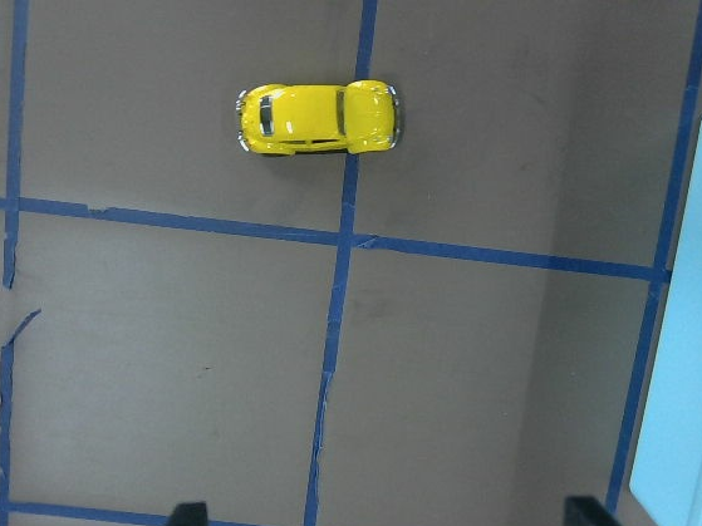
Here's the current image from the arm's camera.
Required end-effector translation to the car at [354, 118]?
left by 0.3 cm, up by 15.9 cm and forward by 24.3 cm

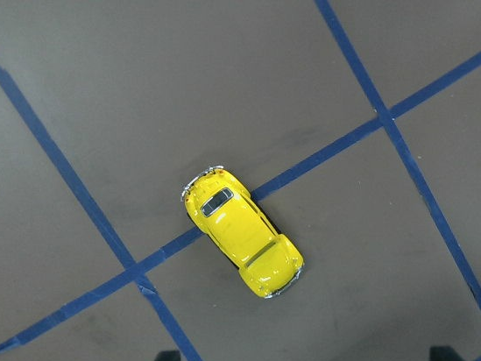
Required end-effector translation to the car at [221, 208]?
left by 5.0 cm, up by 4.7 cm and forward by 14.1 cm

